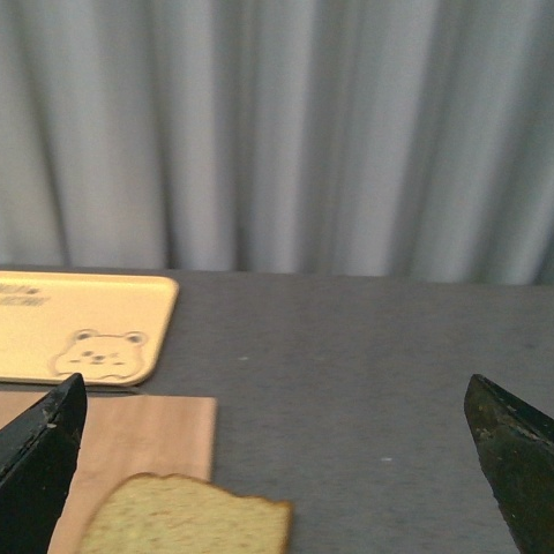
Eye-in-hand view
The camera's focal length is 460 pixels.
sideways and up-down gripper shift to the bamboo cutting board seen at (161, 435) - left by 7.1 centimetres and down by 26.4 centimetres
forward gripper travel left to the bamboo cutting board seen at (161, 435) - 22.0 centimetres
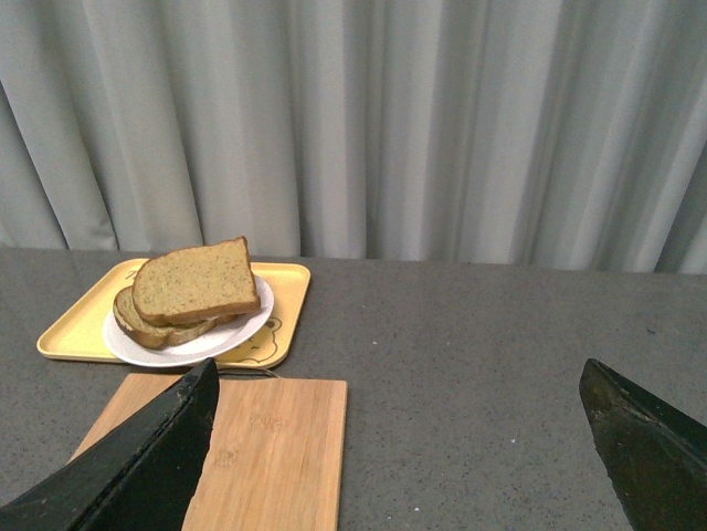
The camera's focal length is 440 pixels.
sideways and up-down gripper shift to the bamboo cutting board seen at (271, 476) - left by 7.8 centimetres and down by 26.5 centimetres
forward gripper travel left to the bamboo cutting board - 15.7 centimetres
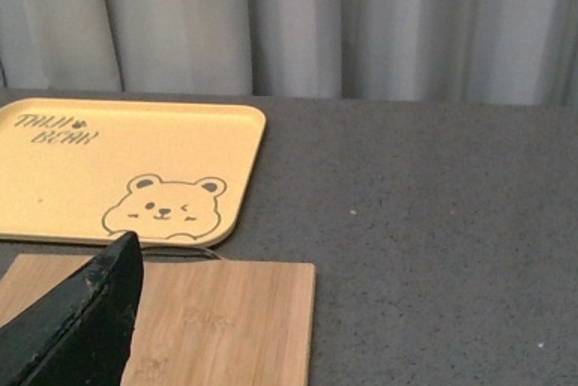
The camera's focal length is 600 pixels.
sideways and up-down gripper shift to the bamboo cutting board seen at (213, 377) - left by 8.0 centimetres and down by 26.4 centimetres
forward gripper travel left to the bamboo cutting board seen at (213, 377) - 16.7 centimetres
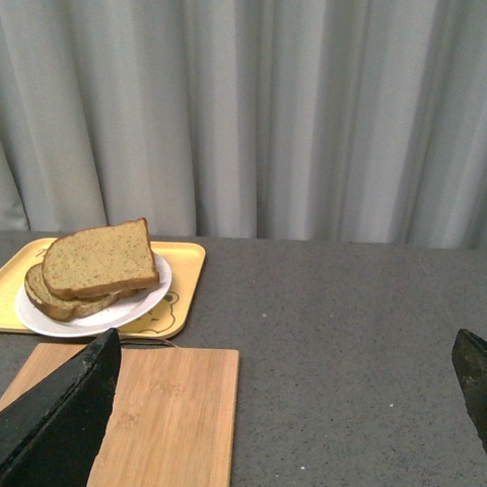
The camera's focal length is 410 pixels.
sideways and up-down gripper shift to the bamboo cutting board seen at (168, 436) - left by 7.8 centimetres and down by 26.5 centimetres
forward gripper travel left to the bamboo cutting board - 15.7 centimetres
